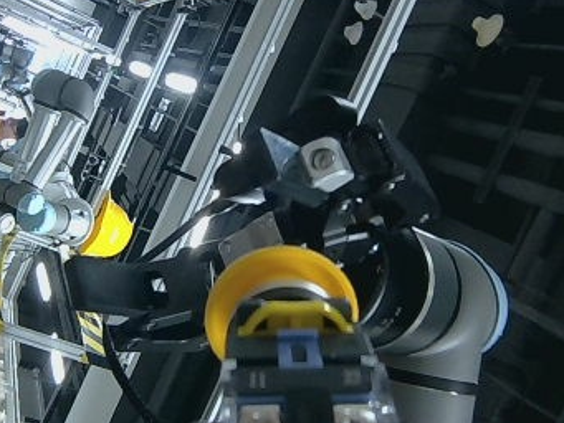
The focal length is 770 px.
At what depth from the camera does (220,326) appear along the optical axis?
7.19 inches

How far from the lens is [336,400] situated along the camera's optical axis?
13.5 cm

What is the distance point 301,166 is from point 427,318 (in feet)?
0.438

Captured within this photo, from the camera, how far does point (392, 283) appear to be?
359 millimetres

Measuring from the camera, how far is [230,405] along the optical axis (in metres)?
0.134

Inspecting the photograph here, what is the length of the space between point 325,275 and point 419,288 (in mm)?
205

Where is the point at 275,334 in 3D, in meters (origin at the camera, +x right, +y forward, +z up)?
(-0.001, 0.155, -0.025)

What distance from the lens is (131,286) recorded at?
294mm

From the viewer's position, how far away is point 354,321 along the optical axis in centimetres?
16.1

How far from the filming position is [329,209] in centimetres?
31.3

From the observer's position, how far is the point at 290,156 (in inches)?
13.49

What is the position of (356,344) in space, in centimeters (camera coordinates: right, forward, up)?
(1.4, 15.1, -2.6)

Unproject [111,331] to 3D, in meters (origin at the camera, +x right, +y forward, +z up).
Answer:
(-0.072, 0.322, -0.051)

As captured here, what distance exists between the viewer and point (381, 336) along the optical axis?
39.4cm
